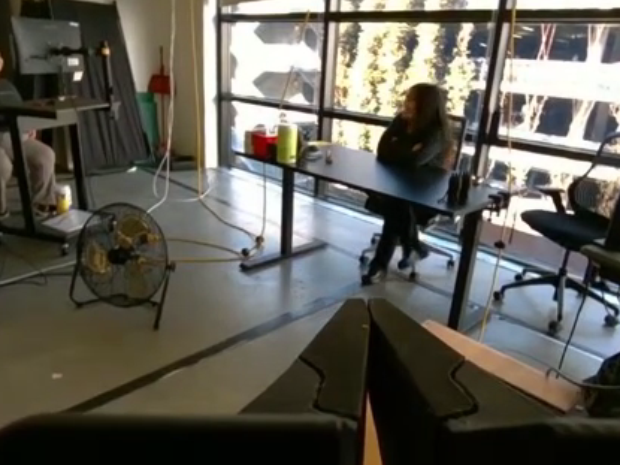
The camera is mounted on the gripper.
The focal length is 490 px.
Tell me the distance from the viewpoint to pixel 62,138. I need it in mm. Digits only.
4100

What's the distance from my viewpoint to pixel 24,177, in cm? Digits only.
320.9

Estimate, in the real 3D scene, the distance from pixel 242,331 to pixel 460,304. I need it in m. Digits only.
1.169

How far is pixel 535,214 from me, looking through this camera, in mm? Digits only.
2939

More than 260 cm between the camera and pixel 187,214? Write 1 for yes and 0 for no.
1

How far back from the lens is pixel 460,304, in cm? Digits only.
256.3

